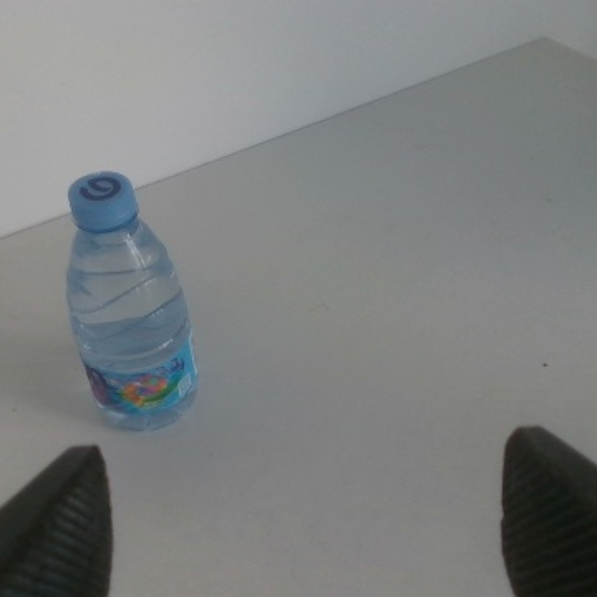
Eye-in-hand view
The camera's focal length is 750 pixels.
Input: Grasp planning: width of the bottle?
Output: 61 millimetres
